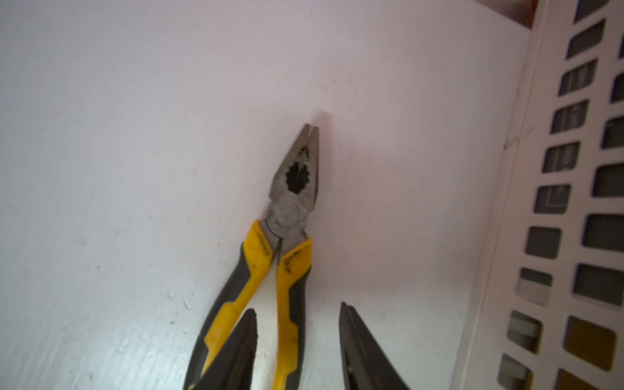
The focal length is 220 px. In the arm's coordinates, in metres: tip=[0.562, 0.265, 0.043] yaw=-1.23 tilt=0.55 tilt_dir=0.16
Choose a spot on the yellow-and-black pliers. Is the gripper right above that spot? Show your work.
Yellow-and-black pliers: at (290, 215)
Spot straight below the gripper: (302, 309)
Offset right in the image ≈ -0.006 m
Offset up in the image ≈ 0.042 m
Image right, in the arm's axes = (cos(yaw), sin(yaw)) = (cos(-1.23), sin(-1.23)) = (0.334, -0.942)
Image up, in the arm's axes = (-sin(yaw), cos(yaw)) = (0.942, 0.334)
Move = offset right × image right + offset up × image up = -0.006 × (0.334, -0.942) + 0.042 × (0.942, 0.334) = (0.038, 0.020) m
Target = tip + move = (0.562, 0.265) + (0.038, 0.020) = (0.600, 0.285) m
Length of the move = √(0.038² + 0.020²) = 0.043 m
Lined up (within 0.02 m)? 0.043 ≥ 0.02, so no
